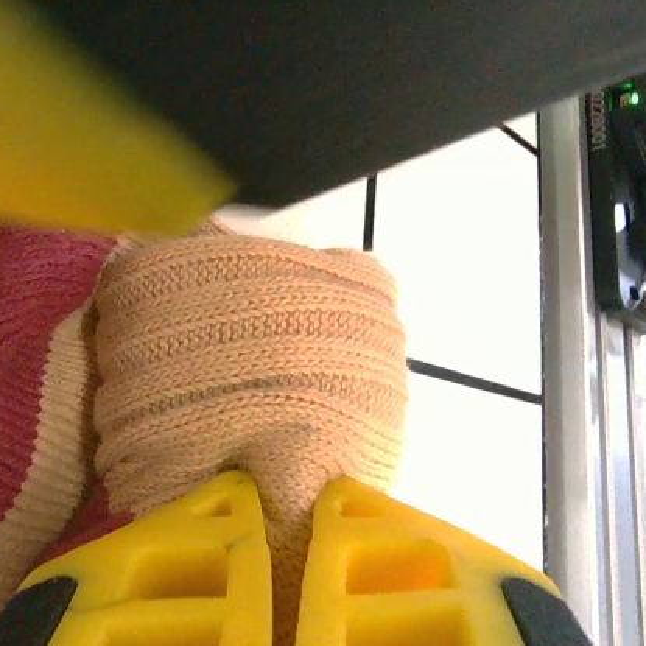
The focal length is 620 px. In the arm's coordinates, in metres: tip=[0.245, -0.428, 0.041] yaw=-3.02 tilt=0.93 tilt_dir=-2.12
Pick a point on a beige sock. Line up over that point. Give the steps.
Beige sock: at (246, 363)
Going straight down, the gripper lands at: (152, 493)
Gap right in the image ≈ -0.008 m, ignoring height (the point only appears right of the landing spot because of the viewpoint)
Gap up in the image ≈ 0.022 m
Image right, in the arm's axes = (cos(yaw), sin(yaw)) = (cos(-3.02), sin(-3.02)) = (-0.993, -0.121)
Image up, in the arm's axes = (-sin(yaw), cos(yaw)) = (0.121, -0.993)
Move = gap right × image right + gap up × image up = -0.008 × (-0.993, -0.121) + 0.022 × (0.121, -0.993) = (0.011, -0.021) m
Target = tip + move = (0.245, -0.428) + (0.011, -0.021) = (0.256, -0.449) m
Length of the move = √(0.011² + (-0.021)²) = 0.024 m
Already lined up (within 0.02 m)? 0.024 ≥ 0.02, so no
